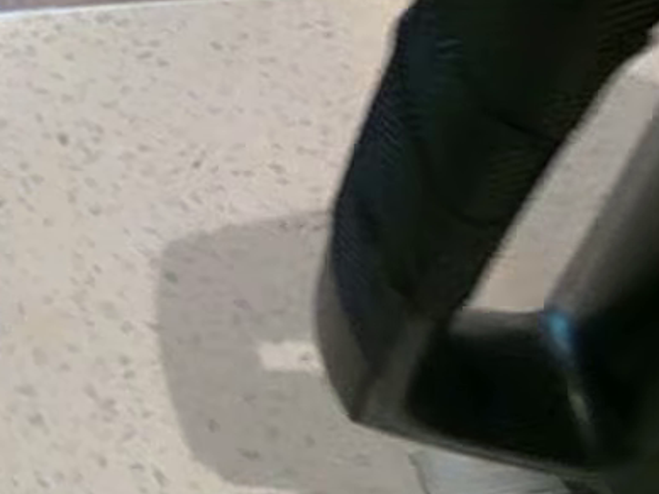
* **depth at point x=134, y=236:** 0.281 meters
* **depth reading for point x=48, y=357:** 0.256 meters
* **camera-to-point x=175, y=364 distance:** 0.260 meters
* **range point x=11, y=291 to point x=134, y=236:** 0.035 meters
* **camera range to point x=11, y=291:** 0.266 meters
